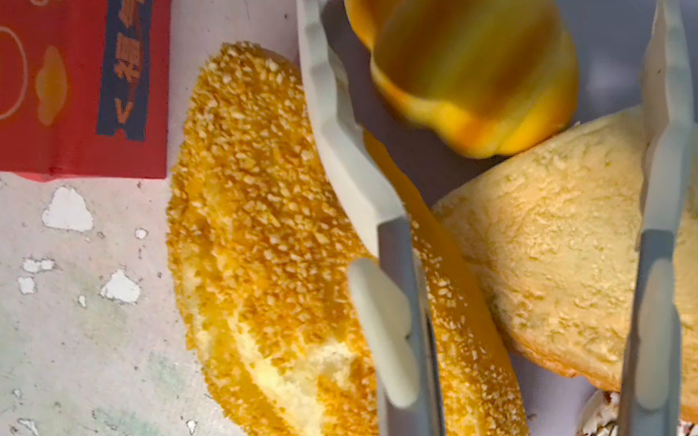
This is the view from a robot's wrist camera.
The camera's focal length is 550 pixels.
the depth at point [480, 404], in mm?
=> 169 mm.
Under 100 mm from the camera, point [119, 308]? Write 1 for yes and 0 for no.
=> 0
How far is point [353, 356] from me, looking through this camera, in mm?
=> 173 mm.
